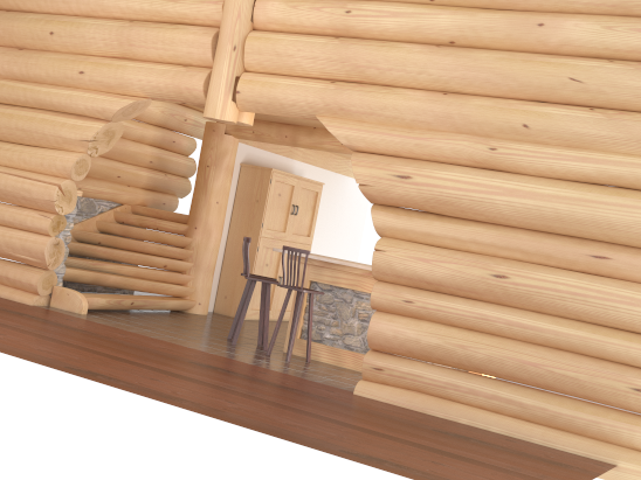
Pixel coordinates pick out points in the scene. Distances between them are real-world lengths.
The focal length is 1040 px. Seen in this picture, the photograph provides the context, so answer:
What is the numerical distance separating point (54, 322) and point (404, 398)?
401 centimetres

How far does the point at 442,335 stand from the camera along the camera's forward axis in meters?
10.3

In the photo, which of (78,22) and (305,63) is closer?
(305,63)

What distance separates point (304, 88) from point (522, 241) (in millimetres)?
2895

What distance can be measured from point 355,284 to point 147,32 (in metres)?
3.91

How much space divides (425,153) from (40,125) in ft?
17.0

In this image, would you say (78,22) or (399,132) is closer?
(399,132)

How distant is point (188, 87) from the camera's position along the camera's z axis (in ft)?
39.0

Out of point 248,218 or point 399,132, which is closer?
point 399,132

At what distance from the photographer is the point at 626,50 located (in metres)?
9.86

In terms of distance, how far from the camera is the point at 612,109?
9.95m

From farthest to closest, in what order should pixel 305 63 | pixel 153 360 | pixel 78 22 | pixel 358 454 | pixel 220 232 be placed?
1. pixel 220 232
2. pixel 78 22
3. pixel 305 63
4. pixel 153 360
5. pixel 358 454

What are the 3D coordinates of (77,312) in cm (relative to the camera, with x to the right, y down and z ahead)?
(-301, 90, 1274)

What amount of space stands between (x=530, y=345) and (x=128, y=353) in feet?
12.9

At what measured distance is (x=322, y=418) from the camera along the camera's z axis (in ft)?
28.9

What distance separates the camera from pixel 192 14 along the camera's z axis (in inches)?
474

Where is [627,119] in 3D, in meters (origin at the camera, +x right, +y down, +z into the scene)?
(2.82, -1.11, 9.73)

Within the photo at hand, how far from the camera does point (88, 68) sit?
12.6 metres

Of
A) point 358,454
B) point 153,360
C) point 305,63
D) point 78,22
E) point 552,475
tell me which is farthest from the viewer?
point 78,22

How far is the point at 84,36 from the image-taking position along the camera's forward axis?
12.7 metres

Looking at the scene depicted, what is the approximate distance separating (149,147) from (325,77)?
5.68 metres

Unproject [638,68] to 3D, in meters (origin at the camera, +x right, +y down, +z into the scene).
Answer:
(2.92, -1.59, 9.75)

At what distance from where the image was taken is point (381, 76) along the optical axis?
10887 millimetres
